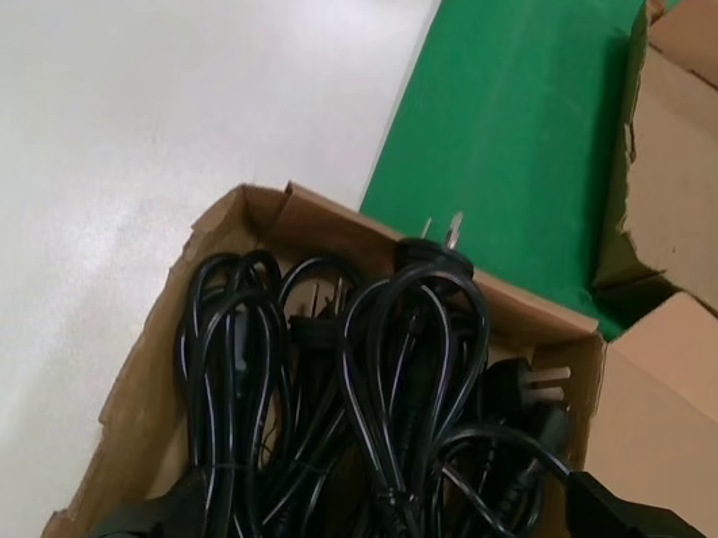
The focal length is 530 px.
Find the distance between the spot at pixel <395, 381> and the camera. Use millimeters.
222 mm.
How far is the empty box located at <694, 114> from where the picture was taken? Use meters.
0.442 m.
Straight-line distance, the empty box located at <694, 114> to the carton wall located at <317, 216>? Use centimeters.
37.2 cm.
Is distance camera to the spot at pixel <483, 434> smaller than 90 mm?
Nope.
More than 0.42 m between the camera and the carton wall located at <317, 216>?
Nope.
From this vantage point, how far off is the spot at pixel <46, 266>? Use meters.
0.250 m.
